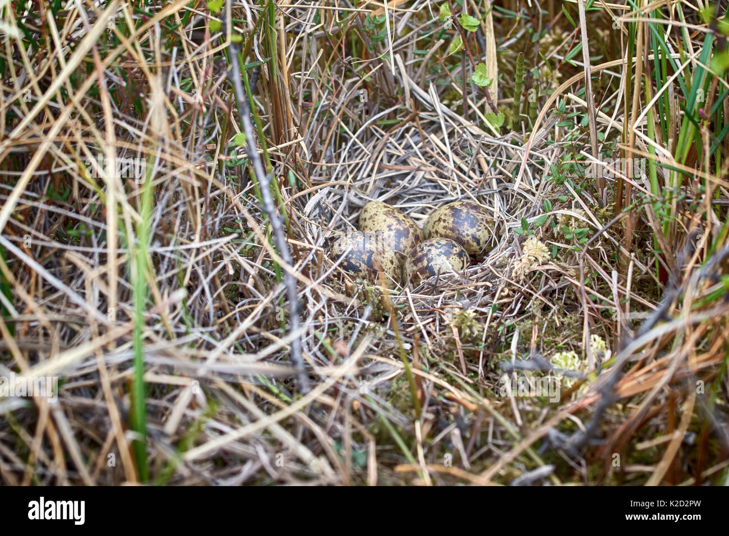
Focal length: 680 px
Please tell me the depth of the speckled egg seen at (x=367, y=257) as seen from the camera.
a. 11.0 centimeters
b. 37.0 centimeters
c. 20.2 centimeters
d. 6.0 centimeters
b
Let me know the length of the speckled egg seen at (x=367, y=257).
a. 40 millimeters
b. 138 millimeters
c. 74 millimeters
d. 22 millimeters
a
